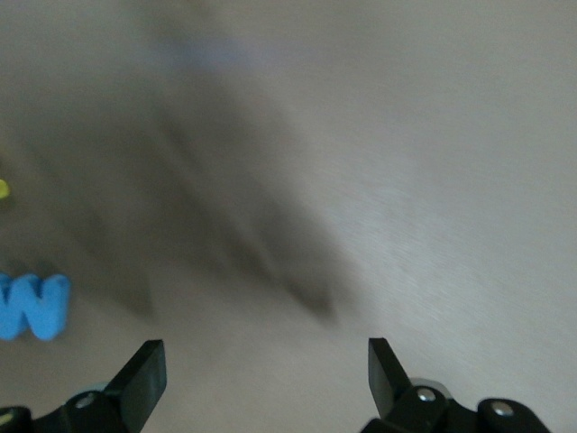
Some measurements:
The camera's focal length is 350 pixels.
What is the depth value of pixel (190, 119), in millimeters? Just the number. 170
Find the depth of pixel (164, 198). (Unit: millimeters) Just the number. 175
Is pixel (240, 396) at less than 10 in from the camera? Yep.
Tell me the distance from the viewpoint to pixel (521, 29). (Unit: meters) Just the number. 0.168
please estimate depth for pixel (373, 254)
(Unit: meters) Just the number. 0.179
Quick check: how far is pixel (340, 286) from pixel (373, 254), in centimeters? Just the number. 2.4
